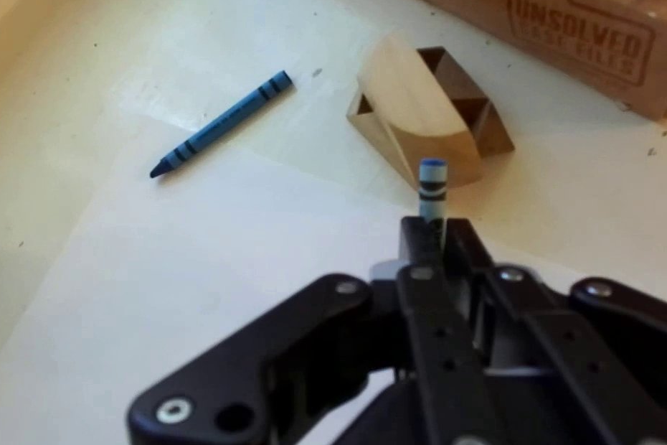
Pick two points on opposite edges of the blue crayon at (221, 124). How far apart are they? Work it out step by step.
True span ~ 8.5 cm
Edge pixels: (151, 176), (288, 77)
Apparent span = sqrt((288 - 151)**2 + (176 - 77)**2) = 169 px
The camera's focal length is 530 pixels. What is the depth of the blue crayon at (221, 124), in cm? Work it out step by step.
Depth = focal length * true span / apparent span = 530 * 8.5 / 169 = 26.7 cm
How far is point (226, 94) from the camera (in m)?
0.275
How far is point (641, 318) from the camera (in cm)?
10.9
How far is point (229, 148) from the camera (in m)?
0.262
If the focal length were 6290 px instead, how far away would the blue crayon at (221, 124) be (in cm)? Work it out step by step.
Depth = focal length * true span / apparent span = 6290 * 8.5 / 169 = 316.4 cm
